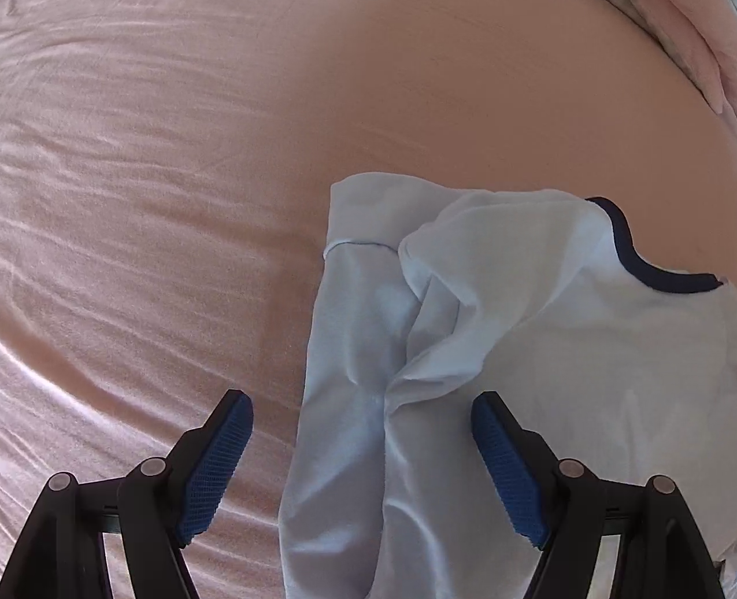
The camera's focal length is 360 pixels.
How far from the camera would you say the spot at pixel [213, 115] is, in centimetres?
Depth: 15.3 cm.
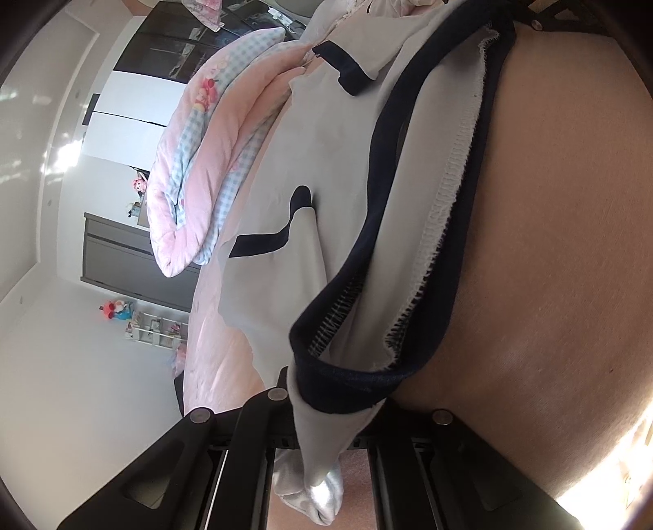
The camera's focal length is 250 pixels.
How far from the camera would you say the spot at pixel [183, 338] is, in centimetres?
Depth: 234.2 cm.
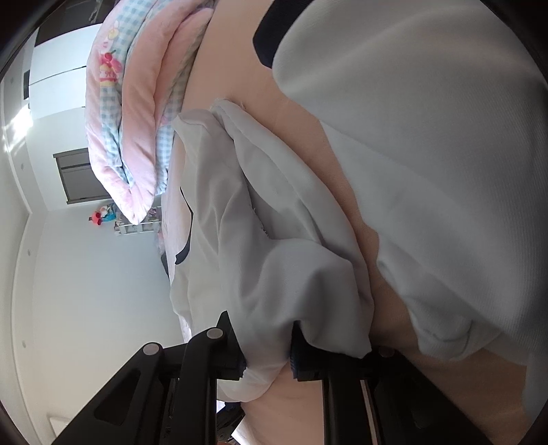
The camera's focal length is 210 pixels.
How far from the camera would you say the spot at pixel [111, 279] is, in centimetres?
Depth: 190.8 cm.
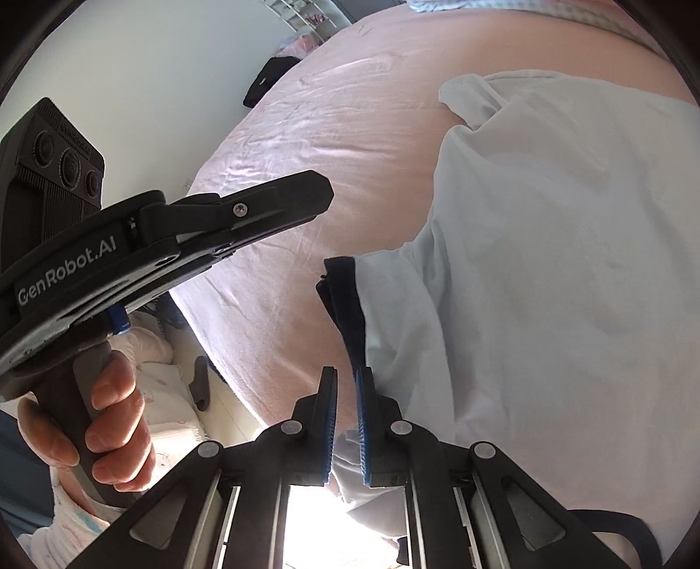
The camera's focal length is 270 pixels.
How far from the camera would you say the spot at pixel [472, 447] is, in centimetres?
Depth: 6.3 cm.
